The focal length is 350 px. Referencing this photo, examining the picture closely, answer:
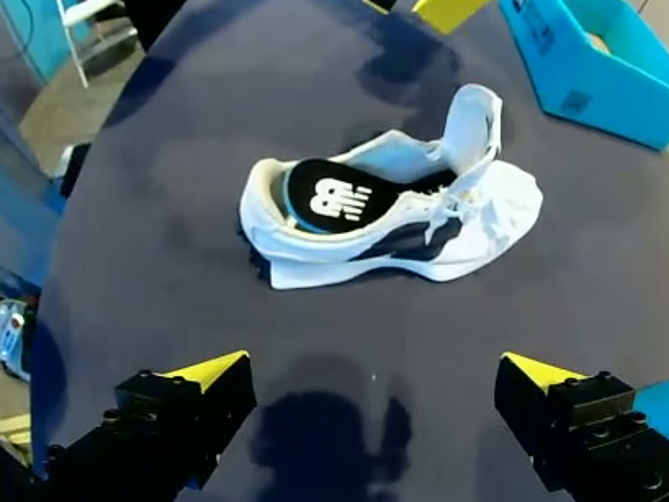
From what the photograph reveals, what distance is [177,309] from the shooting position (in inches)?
12.22

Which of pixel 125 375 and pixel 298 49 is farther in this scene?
pixel 298 49

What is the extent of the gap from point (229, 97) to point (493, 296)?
15.63 inches

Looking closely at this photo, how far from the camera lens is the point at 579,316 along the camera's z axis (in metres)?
0.308

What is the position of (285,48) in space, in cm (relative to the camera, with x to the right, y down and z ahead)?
(-8.1, -29.7, 44.4)

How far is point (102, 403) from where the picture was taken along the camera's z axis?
0.891 ft

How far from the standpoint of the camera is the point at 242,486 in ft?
0.831

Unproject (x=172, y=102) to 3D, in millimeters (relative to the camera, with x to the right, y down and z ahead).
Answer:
(-228, -198, 405)

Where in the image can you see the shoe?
(386, 208)

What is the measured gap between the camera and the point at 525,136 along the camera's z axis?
0.395 meters

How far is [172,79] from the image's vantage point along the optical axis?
0.422m

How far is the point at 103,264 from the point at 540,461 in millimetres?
407

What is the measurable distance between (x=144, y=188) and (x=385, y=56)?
372mm

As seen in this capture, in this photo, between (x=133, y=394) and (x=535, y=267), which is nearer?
(x=133, y=394)

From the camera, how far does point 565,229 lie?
0.346 metres

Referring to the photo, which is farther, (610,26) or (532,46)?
(610,26)

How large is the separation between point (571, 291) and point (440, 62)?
36.9 cm

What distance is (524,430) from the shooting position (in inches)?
3.34
